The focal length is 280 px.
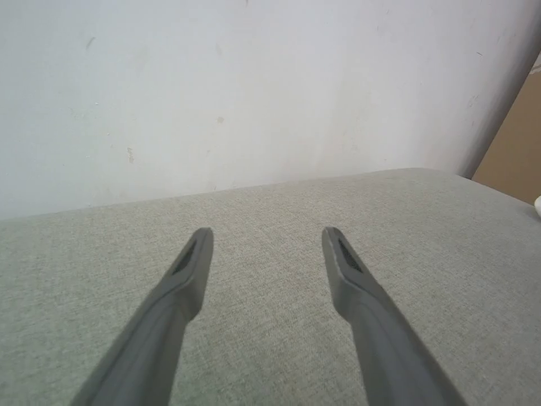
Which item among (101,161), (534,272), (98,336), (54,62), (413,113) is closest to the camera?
(98,336)

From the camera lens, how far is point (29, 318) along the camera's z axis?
5.70 inches

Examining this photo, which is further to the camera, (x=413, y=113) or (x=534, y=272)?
(x=413, y=113)

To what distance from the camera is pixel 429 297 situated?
18.7cm

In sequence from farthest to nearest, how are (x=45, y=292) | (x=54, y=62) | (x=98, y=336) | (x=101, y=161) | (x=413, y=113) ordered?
(x=413, y=113)
(x=101, y=161)
(x=54, y=62)
(x=45, y=292)
(x=98, y=336)

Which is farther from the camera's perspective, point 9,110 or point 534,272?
point 9,110

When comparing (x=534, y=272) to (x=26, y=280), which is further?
(x=534, y=272)

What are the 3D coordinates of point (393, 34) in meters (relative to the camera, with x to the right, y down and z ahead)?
(0.219, -0.302, 0.477)

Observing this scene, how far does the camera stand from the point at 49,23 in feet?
0.854

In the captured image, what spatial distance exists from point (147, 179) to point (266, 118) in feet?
0.660

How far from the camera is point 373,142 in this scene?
61.2 cm

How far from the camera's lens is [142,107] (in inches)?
13.53

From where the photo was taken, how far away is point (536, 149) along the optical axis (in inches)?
27.61

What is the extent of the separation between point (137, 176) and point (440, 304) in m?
0.376

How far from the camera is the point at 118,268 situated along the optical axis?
18.7 centimetres

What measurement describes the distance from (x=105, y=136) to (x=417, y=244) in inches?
14.47

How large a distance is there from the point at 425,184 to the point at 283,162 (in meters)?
0.237

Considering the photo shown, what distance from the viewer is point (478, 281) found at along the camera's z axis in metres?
0.206

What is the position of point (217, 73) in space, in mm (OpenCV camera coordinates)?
(-72, -173, 368)

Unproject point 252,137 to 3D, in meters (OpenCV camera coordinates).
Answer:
(-0.030, -0.105, 0.449)

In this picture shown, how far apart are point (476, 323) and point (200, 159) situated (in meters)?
0.374

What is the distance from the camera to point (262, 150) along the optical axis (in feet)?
1.550
